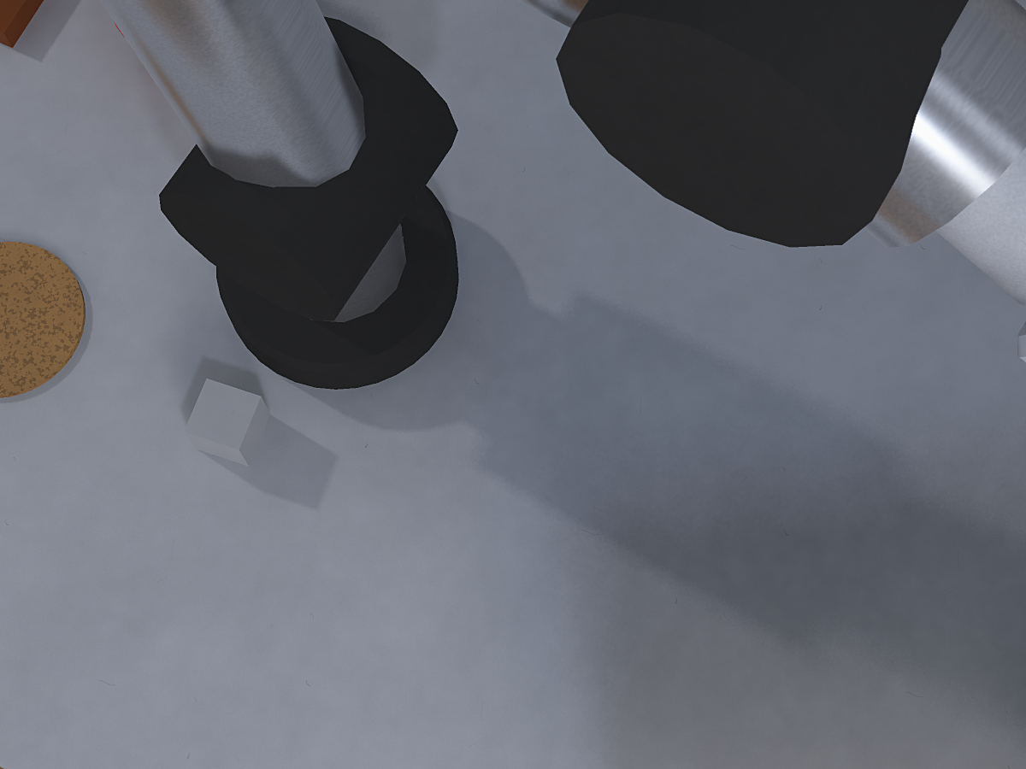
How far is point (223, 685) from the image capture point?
0.841 meters

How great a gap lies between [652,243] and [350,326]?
0.599ft

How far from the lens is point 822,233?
468 mm

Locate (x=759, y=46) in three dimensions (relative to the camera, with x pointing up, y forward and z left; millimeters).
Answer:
(86, 408, -62)

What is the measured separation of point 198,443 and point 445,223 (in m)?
0.180

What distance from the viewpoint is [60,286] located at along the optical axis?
91.2cm

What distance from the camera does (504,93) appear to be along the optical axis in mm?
953

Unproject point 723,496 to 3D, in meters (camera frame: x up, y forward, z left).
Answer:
(-0.061, 0.872, -0.114)

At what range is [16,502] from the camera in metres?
0.875

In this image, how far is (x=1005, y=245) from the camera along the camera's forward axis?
18.45 inches

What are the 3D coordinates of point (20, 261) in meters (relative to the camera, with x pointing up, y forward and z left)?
(0.070, 0.917, 0.280)

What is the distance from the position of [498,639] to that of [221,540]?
159 mm

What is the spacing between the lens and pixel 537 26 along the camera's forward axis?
3.175 ft

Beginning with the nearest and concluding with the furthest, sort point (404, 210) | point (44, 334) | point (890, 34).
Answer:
point (890, 34)
point (404, 210)
point (44, 334)

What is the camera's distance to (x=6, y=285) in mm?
912

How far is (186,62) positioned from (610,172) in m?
0.347

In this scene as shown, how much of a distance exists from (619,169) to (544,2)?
1.547 ft

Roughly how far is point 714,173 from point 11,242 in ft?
1.859

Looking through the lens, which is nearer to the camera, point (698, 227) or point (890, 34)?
point (890, 34)

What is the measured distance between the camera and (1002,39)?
0.443 metres

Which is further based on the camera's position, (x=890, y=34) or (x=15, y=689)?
(x=15, y=689)

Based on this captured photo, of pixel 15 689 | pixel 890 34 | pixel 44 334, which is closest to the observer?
pixel 890 34
